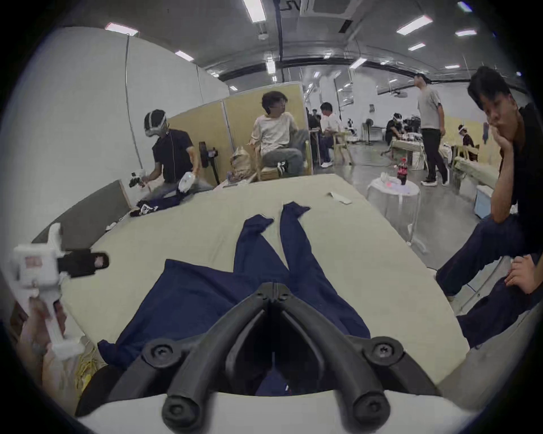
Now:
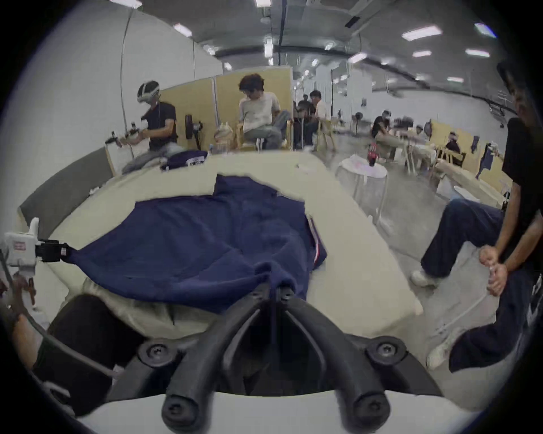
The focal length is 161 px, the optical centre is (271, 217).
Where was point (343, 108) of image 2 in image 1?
[352, 117]
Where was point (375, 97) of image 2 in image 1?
[381, 100]
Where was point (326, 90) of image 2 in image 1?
[332, 100]
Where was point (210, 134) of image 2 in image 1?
[226, 160]
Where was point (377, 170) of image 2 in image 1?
[409, 188]
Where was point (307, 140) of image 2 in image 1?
[324, 156]
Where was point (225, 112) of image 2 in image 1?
[239, 136]
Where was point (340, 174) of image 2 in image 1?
[371, 195]
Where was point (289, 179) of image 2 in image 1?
[327, 215]
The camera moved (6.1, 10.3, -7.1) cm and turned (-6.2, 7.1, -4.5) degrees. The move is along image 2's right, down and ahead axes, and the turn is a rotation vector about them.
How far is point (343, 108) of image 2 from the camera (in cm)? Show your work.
Same point in image 1: (352, 117)
Lens distortion: too large to triangulate
Depth ≈ 578.1 cm
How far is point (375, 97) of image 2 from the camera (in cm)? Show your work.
Same point in image 1: (381, 100)
Lens distortion: too large to triangulate
Depth ≈ 515.8 cm
